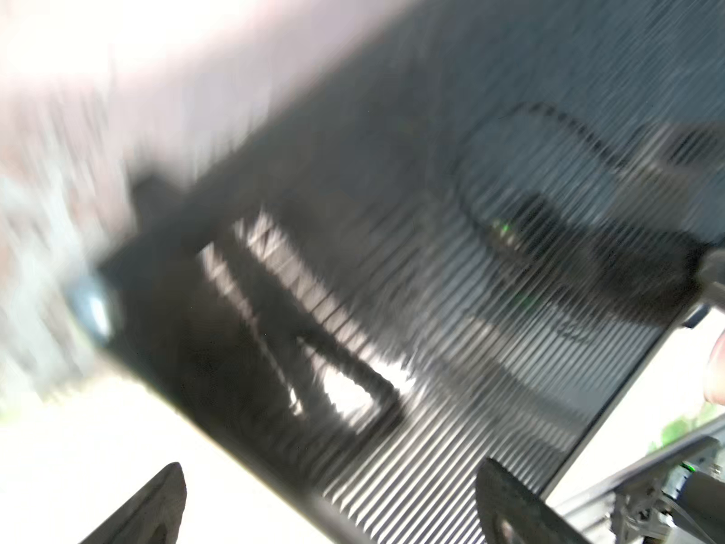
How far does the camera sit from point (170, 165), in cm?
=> Around 11.6 centimetres.
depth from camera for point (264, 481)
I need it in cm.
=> Around 15.5 centimetres.
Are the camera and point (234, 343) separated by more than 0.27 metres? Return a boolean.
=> False
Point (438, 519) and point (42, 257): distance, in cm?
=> Around 27.1 centimetres.
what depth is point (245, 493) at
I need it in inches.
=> Around 6.0 inches.
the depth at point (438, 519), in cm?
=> Around 22.1 centimetres.
